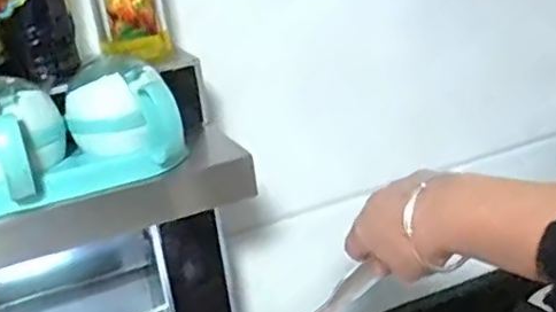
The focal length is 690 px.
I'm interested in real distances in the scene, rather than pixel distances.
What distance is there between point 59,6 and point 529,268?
1.519ft

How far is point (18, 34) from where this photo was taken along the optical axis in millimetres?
634

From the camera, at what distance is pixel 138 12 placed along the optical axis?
65.5 centimetres

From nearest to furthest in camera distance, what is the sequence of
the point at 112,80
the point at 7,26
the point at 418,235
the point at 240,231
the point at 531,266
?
the point at 531,266
the point at 418,235
the point at 112,80
the point at 7,26
the point at 240,231

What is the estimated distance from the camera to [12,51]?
636mm

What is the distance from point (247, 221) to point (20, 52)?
35.1 cm

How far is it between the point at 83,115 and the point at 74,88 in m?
0.03

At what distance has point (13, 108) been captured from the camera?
52.2 cm

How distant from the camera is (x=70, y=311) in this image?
934 mm

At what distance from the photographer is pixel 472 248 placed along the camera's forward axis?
1.362 feet

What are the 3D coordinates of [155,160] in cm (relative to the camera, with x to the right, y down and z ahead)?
(-9.8, 0.3, 55.4)

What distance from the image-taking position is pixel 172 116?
21.19 inches

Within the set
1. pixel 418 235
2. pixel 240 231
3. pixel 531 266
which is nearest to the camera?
pixel 531 266

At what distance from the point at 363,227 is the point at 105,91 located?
0.757ft

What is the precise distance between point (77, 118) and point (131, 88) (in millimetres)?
50

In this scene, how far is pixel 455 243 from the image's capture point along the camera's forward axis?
0.42 meters

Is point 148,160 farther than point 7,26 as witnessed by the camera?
No

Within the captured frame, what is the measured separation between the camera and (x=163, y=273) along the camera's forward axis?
28.12 inches

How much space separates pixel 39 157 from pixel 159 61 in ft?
0.68

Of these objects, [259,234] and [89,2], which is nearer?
[89,2]

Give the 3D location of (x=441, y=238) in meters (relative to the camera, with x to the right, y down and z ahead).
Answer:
(0.103, 0.052, 0.432)

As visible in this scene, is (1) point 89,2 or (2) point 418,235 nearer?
(2) point 418,235

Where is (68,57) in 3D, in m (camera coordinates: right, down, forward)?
(-0.194, -0.091, 0.640)
